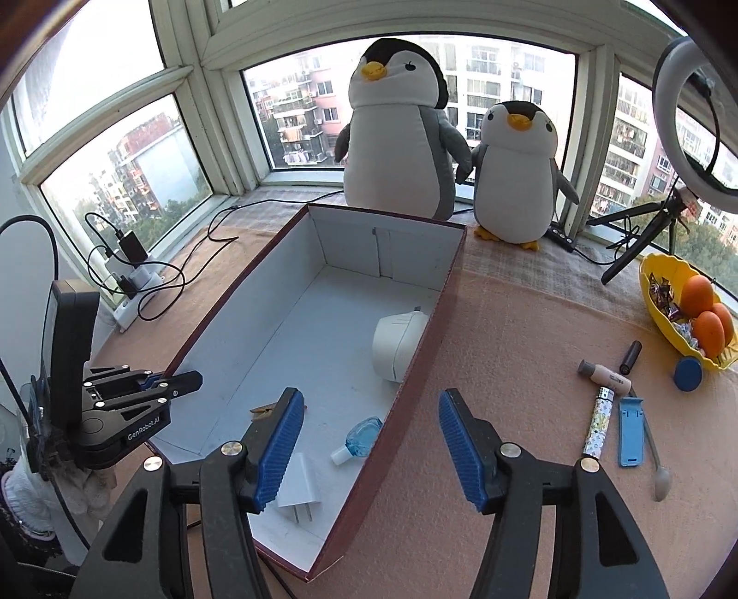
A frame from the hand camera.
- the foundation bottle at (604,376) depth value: 225 millimeters.
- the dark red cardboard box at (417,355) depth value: 183 millimeters.
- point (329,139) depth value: 507 millimeters.
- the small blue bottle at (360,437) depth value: 234 millimeters.
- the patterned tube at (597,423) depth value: 205 millimeters.
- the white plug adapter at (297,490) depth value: 202 millimeters.
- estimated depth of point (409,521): 197 millimeters.
